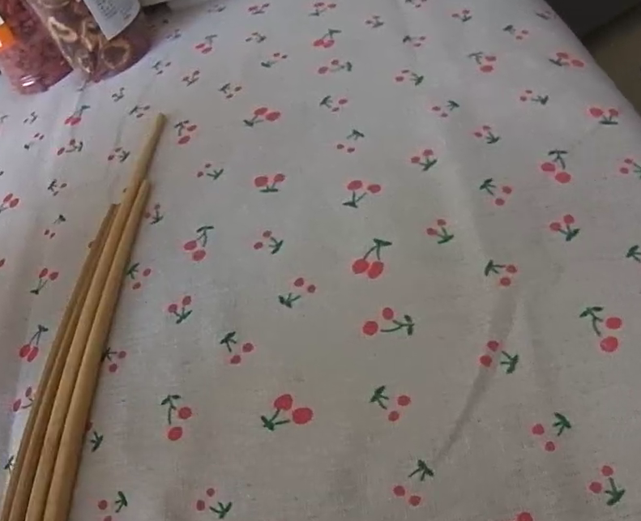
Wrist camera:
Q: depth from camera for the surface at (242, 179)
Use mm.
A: 269mm or so.
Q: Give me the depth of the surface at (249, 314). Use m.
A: Approximately 0.225m.
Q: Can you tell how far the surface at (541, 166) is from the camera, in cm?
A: Estimated at 23.4cm.
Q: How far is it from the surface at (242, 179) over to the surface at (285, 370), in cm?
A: Best guess: 10.0cm.
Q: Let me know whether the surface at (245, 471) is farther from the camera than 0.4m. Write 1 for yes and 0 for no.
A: 0
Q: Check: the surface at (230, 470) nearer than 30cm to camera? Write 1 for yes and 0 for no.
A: 1
